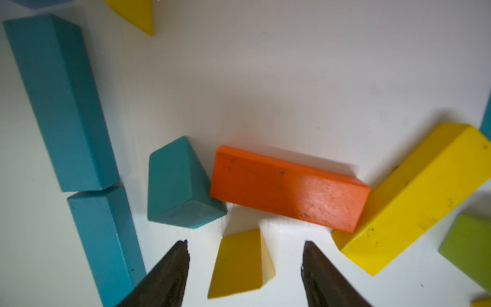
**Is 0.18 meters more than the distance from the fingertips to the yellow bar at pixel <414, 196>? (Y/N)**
Y

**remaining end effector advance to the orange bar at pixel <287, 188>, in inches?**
About 0.6 inches, forward only.

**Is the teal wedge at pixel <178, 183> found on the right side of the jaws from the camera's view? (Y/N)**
N

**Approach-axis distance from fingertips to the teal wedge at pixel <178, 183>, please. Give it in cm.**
Close to 1.4 centimeters.

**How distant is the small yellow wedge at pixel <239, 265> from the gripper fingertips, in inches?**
0.3 inches, roughly.

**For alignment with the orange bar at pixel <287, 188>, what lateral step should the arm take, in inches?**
That's 0.9 inches right.

